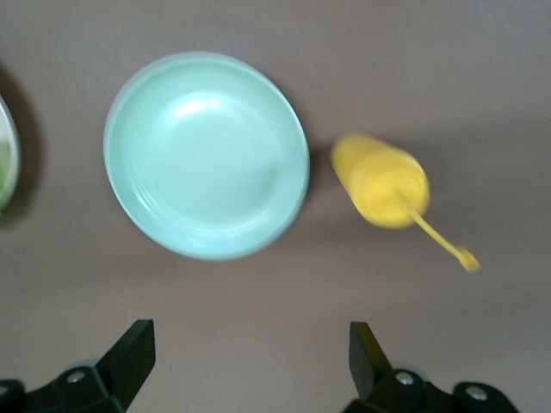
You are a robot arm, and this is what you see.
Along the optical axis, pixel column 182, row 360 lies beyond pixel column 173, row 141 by 10cm.
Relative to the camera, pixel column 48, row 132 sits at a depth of 34cm.
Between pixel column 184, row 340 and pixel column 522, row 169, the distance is 43cm.
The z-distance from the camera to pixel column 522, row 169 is 34cm.
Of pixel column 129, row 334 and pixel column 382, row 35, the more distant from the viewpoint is pixel column 382, row 35.
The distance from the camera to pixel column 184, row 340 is 42cm.
